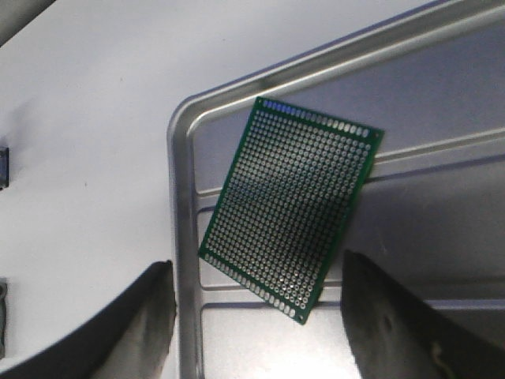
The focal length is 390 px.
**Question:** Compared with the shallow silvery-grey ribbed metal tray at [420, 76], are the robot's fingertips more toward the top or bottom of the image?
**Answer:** bottom

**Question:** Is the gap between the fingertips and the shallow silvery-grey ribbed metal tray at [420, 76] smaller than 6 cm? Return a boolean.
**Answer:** false

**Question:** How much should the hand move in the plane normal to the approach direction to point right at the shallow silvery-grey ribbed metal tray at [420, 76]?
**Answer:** 5.8 cm right; 5.6 cm up

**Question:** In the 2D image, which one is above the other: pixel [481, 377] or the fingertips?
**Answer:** the fingertips

